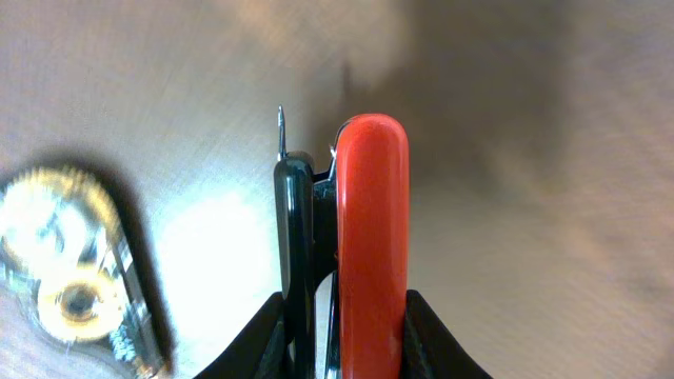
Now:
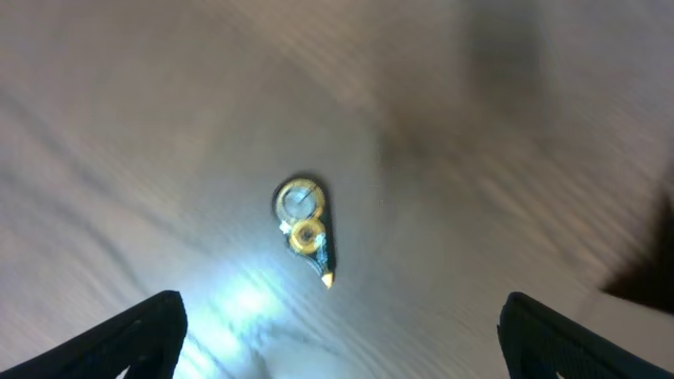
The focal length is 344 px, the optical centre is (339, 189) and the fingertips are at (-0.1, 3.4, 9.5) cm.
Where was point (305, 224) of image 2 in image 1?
[72, 282]
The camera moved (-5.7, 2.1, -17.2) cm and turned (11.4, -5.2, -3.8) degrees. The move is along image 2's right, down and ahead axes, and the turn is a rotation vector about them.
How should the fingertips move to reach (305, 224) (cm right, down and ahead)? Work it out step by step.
In image 1: (72, 282)
Lens distortion: small
Without the rotation = (72, 282) rotated by (-11.4, 5.2, 3.8) degrees = (95, 334)
Disparity in x = 95 - 305 = -210 px
Pixels from centre = 95 - 339 = -244 px
Depth = (focal length * move right - pixels from centre * move ahead) / disparity = (344 * (-5.7) - (-244) * (-17.2)) / (-210) = (-1960.8 - 4196.8) / (-210) = -6157.6 / (-210) = 29.3 cm
Right of the camera = (x - centre x) * depth / focal length = (305 - 339) * 29.3 / 344 = -2.9 cm
Down from the camera = (y - centre y) * depth / focal length = (224 - 189) * 29.3 / 344 = 3.0 cm
From the fingertips = (right, down, depth) - fingertips = (-2.9, 3.0, 29.3) - (-0.1, 3.4, 9.5) = (-2.8, -0.4, 19.8) cm
Between the fingers? no
